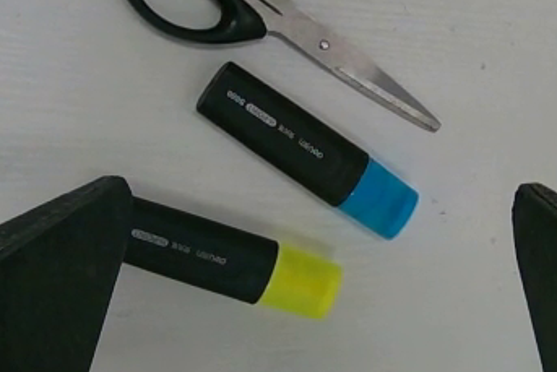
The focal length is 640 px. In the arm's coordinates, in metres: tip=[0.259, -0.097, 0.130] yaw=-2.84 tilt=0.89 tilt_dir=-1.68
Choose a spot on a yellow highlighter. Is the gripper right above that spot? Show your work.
Yellow highlighter: at (226, 260)
Where the gripper would land: (197, 139)
Error right in the picture ≈ 0.009 m
Error up in the picture ≈ -0.047 m
Picture right, in the arm's axes = (cos(yaw), sin(yaw)) = (cos(-2.84), sin(-2.84)) = (-0.955, -0.297)
Picture up, in the arm's axes = (-sin(yaw), cos(yaw)) = (0.297, -0.955)
Move = error right × picture right + error up × picture up = 0.009 × (-0.955, -0.297) + (-0.047) × (0.297, -0.955) = (-0.023, 0.042) m
New position = tip + move = (0.259, -0.097) + (-0.023, 0.042) = (0.236, -0.055) m
Length of the move = √((-0.023)² + 0.042²) = 0.048 m
Lined up (within 0.02 m)? 0.048 ≥ 0.02, so no
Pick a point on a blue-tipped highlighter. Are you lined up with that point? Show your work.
Blue-tipped highlighter: at (241, 103)
Where the gripper would land: (197, 139)
Error right in the picture ≈ 0.015 m
Error up in the picture ≈ 0.015 m
Picture right, in the arm's axes = (cos(yaw), sin(yaw)) = (cos(-2.84), sin(-2.84)) = (-0.955, -0.297)
Picture up, in the arm's axes = (-sin(yaw), cos(yaw)) = (0.297, -0.955)
Move = error right × picture right + error up × picture up = 0.015 × (-0.955, -0.297) + 0.015 × (0.297, -0.955) = (-0.010, -0.019) m
New position = tip + move = (0.259, -0.097) + (-0.010, -0.019) = (0.249, -0.116) m
Length of the move = √((-0.010)² + (-0.019)²) = 0.021 m
Lined up (within 0.02 m)? 0.021 ≥ 0.02, so no
